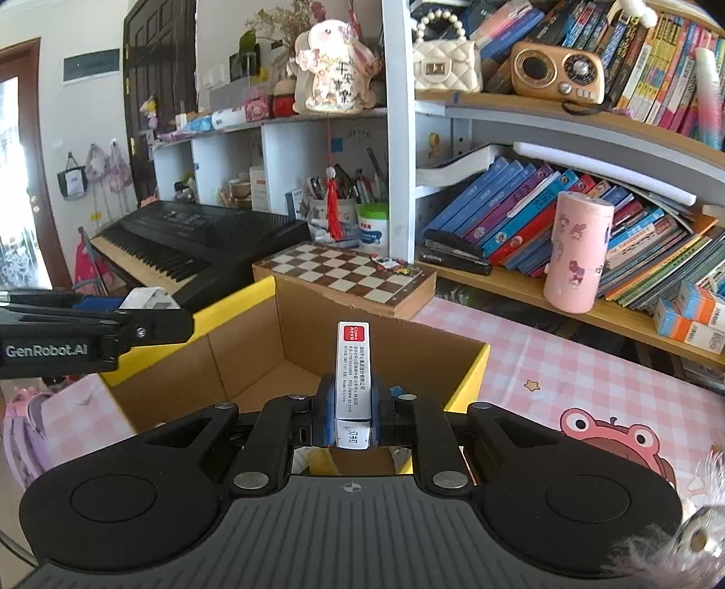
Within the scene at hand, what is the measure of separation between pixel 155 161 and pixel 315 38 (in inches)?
41.89

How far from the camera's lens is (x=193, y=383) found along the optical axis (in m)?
0.305

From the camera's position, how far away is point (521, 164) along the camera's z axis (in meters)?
0.465

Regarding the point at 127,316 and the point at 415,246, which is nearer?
the point at 127,316

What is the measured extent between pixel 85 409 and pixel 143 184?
2.215 metres

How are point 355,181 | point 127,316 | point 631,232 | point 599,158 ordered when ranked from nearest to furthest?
point 127,316
point 631,232
point 599,158
point 355,181

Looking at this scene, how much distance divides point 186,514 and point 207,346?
28.8 centimetres

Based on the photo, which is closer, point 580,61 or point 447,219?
point 580,61

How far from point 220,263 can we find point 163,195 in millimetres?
925

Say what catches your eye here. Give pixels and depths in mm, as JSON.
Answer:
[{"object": "red label", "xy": [354, 333], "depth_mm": 146}]

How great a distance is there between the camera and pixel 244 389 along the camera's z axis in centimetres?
36.8

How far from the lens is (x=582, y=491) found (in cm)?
4.5

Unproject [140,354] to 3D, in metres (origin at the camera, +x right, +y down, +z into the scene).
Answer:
(-0.178, 0.045, 0.246)

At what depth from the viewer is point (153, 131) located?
5.201 feet

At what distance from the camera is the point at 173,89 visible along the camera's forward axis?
4.323ft

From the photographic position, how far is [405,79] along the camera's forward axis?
424 millimetres

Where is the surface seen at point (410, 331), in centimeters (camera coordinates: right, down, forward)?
(5.0, 2.5, 27.6)

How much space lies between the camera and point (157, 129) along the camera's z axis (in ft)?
5.083
